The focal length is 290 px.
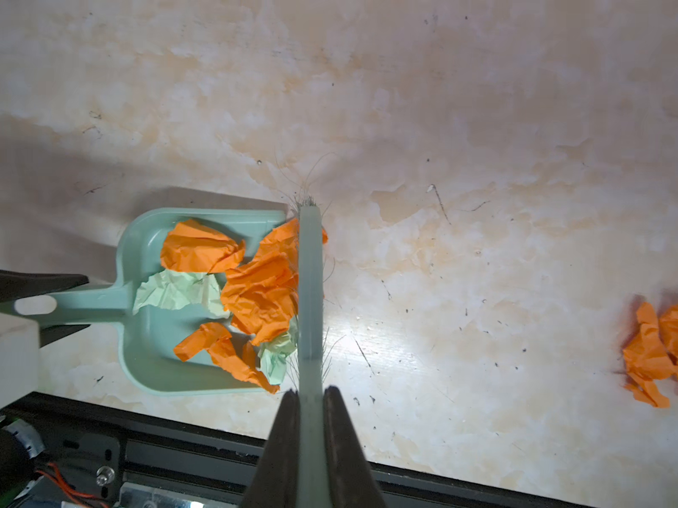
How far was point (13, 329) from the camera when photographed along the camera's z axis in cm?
10.7

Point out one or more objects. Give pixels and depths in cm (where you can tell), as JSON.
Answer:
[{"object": "dustpan", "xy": [145, 352], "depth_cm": 23.1}, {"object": "brush", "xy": [309, 282]}]

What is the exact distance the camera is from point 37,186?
0.220m

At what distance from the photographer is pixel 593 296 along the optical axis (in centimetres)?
26.4

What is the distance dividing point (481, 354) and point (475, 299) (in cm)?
4.6

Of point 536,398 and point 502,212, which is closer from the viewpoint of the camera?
point 502,212

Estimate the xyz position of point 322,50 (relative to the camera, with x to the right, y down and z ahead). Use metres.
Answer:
(-0.015, -0.154, 0.223)

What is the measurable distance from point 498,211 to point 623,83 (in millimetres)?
130

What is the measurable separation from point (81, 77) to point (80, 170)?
0.072 m

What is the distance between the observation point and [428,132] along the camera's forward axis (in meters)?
0.237

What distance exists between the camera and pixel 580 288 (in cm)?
26.3

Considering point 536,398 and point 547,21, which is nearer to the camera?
point 547,21

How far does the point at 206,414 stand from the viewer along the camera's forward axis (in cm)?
25.7

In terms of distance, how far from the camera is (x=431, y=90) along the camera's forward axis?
0.764ft

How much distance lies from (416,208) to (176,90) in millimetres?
219

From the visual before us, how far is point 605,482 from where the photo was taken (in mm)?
288

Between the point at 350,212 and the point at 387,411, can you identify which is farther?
the point at 387,411

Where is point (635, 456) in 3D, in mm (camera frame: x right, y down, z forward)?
(256, 166, 286)
